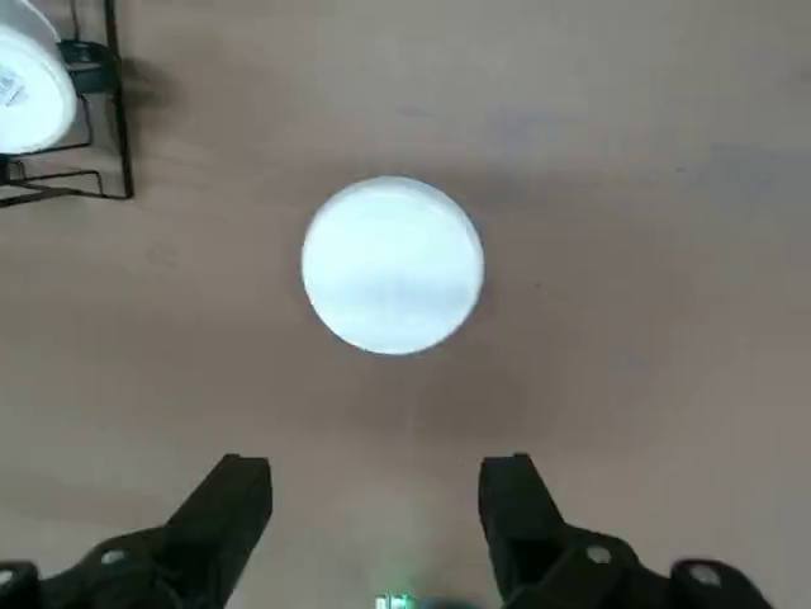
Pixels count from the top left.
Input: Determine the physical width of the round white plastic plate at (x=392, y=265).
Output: 17.5 centimeters.
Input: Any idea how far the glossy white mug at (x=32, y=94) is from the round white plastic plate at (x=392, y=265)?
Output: 29.6 centimeters.
